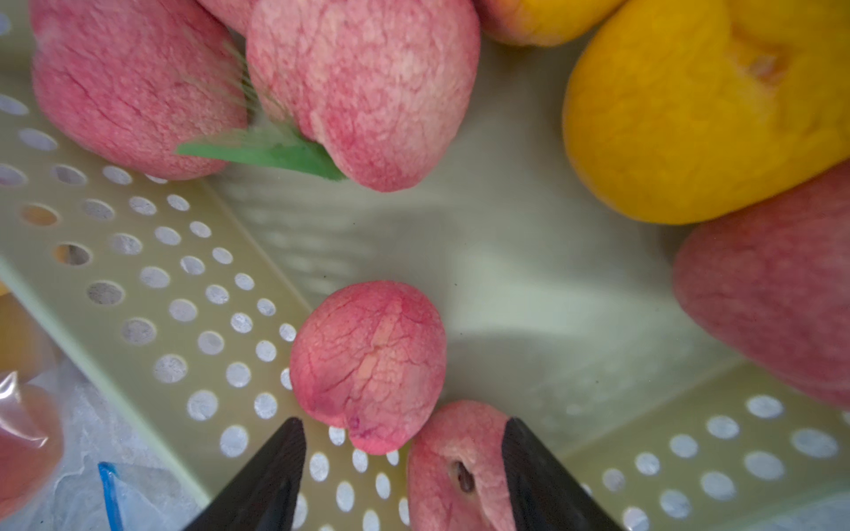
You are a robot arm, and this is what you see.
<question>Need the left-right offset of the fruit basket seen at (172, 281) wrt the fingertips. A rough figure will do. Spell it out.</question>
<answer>Left nine centimetres.</answer>
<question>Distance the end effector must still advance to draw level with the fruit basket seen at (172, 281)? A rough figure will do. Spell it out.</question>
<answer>Four centimetres.</answer>
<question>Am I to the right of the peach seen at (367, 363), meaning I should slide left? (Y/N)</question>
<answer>Y.</answer>
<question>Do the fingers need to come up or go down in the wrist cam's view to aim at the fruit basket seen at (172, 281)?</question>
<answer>Up.</answer>
